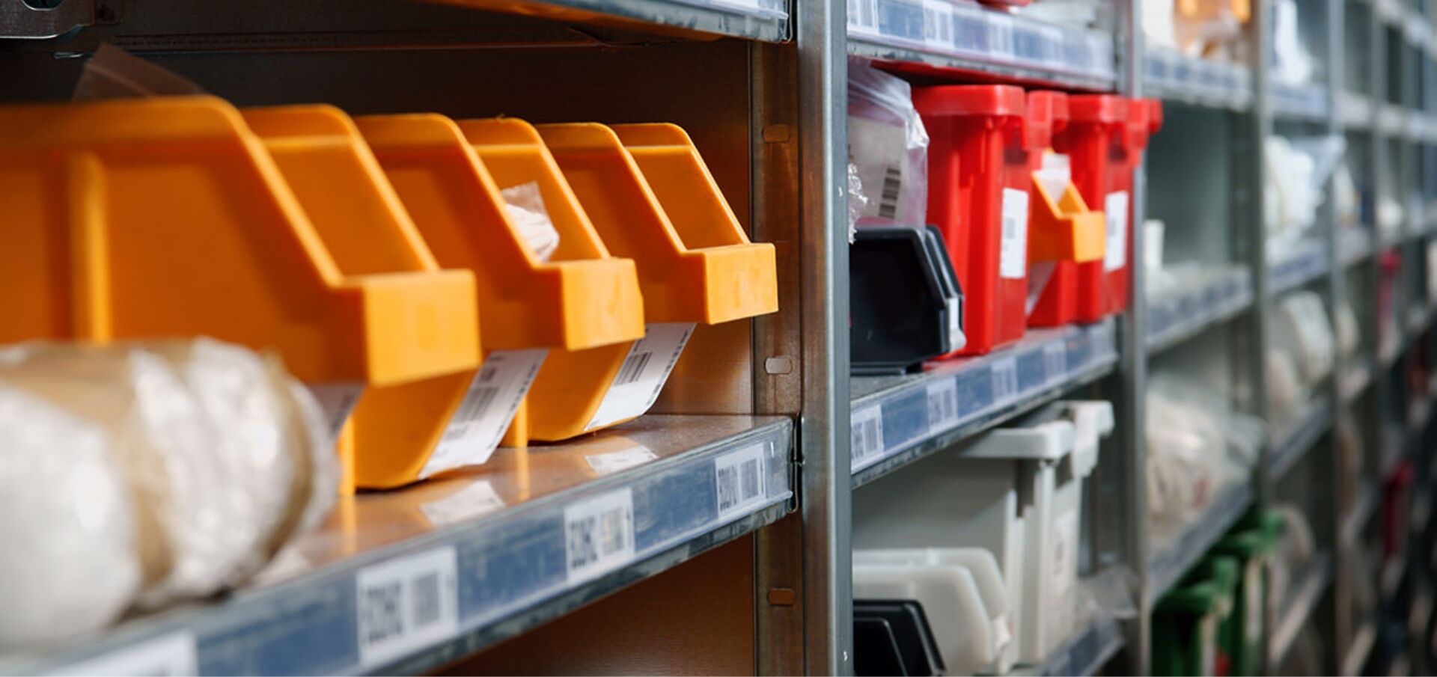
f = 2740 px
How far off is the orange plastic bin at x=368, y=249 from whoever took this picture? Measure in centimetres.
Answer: About 112 cm
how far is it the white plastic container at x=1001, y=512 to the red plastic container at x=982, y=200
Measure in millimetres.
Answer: About 224 mm
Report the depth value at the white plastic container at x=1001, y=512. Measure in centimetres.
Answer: About 183 cm
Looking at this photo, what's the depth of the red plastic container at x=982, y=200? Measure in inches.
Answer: About 69 in
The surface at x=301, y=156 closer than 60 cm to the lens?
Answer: No
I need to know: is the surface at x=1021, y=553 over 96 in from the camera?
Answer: No
